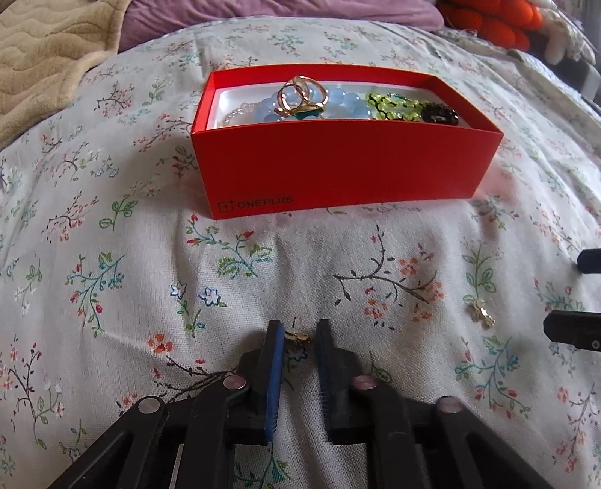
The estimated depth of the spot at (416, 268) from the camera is 13.3 centimetres.
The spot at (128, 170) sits 17.2 centimetres from the camera.
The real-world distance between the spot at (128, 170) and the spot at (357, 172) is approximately 16.5 centimetres.
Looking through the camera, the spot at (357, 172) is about 14.1 centimetres away.
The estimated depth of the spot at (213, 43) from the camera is 27.3 centimetres.
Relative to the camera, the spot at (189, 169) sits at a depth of 17.3 centimetres.
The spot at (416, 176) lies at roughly 14.8 centimetres from the camera.
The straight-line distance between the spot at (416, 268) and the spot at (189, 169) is 15.6 centimetres.
